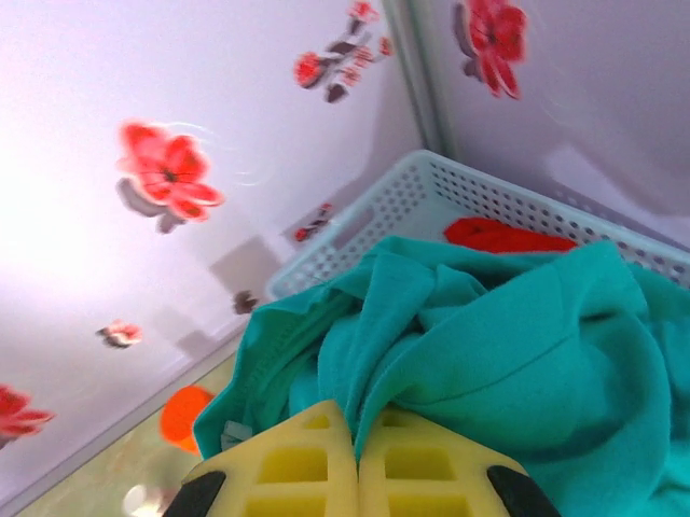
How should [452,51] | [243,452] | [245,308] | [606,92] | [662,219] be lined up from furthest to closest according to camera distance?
1. [245,308]
2. [452,51]
3. [662,219]
4. [606,92]
5. [243,452]

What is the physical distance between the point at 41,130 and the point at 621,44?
434 millimetres

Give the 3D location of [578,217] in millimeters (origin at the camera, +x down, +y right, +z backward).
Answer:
(-38, 207, -375)

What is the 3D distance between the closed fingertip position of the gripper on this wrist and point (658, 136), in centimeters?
31.1

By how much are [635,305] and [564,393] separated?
3.2 centimetres

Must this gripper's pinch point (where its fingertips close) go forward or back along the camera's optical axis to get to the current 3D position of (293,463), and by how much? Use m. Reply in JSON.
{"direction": "back", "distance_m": 0.021}

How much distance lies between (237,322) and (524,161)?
0.395 meters

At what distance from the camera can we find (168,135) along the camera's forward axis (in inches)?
15.24

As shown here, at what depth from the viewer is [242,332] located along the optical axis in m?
0.562

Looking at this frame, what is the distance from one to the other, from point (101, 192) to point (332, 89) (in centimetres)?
24.7

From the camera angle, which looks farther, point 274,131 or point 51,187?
point 274,131

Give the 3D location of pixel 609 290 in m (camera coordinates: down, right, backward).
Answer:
(0.007, 0.061, -0.098)

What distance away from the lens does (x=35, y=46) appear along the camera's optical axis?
0.309 m

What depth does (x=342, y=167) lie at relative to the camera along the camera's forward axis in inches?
19.71

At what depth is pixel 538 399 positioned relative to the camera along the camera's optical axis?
0.084m

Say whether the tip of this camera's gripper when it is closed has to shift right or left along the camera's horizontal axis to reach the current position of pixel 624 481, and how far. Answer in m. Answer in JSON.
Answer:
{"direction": "right", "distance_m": 0.053}

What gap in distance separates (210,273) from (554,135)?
38.6cm

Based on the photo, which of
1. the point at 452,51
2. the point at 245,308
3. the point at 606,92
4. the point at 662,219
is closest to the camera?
the point at 606,92

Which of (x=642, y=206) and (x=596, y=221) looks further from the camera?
(x=596, y=221)

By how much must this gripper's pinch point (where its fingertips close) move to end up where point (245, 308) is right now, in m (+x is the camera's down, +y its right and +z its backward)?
(0.028, -0.136, -0.454)

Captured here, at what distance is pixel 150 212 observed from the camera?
41.8cm

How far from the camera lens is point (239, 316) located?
54.9 centimetres

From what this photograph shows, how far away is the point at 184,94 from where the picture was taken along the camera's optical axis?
0.375 meters

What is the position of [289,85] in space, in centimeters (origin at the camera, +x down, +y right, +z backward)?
(-17.3, -5.8, -41.6)

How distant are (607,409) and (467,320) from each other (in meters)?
0.038

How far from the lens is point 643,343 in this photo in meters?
0.092

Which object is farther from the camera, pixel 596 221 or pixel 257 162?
pixel 257 162
